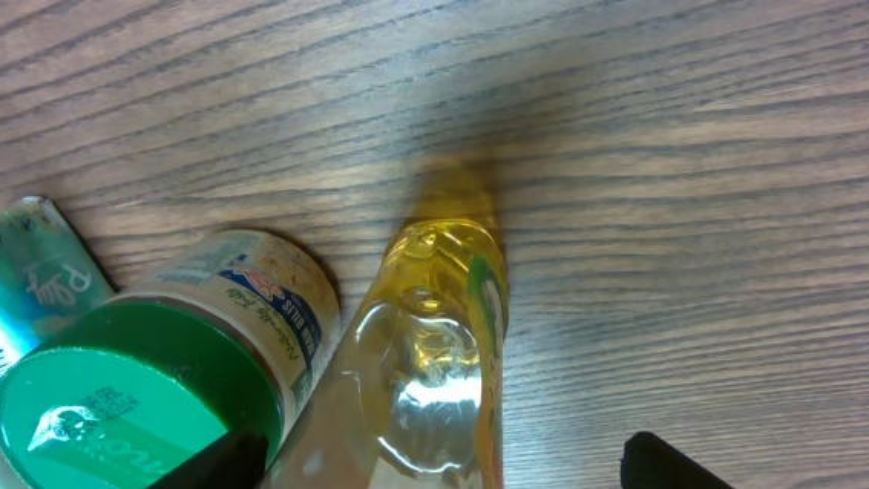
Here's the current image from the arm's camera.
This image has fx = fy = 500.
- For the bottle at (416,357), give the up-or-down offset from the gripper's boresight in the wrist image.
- 1.1 centimeters up
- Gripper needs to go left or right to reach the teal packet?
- left
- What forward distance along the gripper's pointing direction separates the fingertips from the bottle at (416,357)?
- about 1.7 centimeters
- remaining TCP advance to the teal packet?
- about 8.1 centimeters
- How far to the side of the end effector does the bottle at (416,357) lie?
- 0.9 centimeters left
